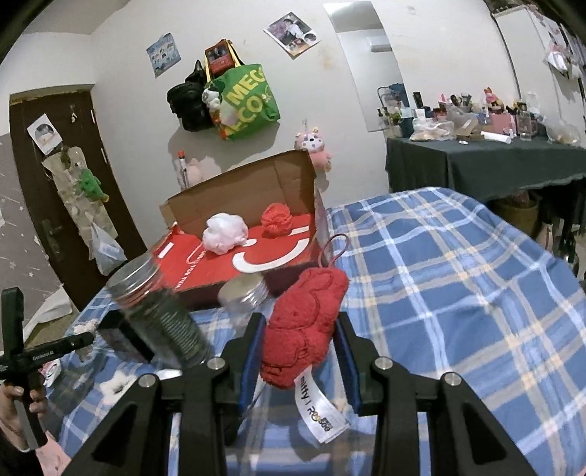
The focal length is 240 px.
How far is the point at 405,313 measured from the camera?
19.8 centimetres

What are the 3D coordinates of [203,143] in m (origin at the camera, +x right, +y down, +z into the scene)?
(-0.543, -0.580, 1.291)

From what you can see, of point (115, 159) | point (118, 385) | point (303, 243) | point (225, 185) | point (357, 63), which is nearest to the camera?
point (118, 385)

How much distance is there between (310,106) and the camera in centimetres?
116.9

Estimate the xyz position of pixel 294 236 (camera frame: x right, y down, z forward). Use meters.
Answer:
(0.003, -0.003, 0.430)

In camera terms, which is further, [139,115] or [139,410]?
[139,115]

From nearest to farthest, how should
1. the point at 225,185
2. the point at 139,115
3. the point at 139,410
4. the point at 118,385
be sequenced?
the point at 139,410 < the point at 118,385 < the point at 225,185 < the point at 139,115

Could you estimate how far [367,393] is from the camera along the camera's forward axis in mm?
61

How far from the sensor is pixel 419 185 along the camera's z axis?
2.999 ft

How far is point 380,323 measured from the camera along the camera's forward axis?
0.20 metres

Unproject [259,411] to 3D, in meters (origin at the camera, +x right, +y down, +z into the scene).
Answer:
(-0.028, 0.137, 0.151)

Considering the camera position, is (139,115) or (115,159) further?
(115,159)

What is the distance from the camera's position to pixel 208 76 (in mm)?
1005

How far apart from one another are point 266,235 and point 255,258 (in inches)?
3.45

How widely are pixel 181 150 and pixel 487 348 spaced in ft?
5.24

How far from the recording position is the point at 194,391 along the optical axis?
0.06 m

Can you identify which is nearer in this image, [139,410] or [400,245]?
[139,410]

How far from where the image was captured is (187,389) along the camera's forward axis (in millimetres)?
57

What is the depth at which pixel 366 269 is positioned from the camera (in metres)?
0.28

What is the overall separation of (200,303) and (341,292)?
0.24 meters

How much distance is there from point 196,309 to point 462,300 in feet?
1.08

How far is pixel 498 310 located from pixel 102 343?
55.8 cm

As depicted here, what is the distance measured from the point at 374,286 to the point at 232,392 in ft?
0.71
